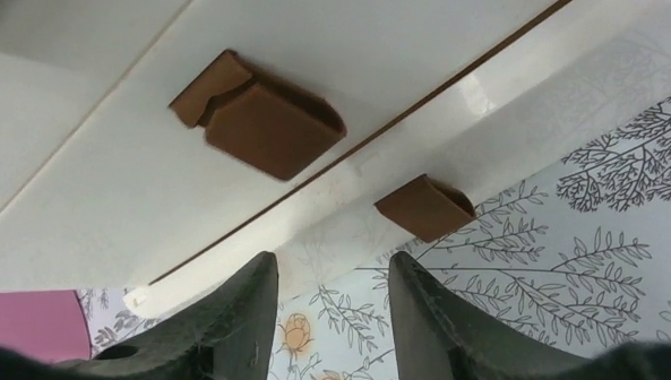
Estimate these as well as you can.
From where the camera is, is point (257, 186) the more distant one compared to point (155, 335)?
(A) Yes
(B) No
A

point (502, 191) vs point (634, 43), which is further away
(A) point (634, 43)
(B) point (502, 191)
B

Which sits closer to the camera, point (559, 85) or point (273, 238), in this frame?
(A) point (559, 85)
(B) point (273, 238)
A

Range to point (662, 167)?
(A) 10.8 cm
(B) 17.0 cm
B

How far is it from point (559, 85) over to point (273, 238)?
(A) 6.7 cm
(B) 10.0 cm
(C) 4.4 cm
B

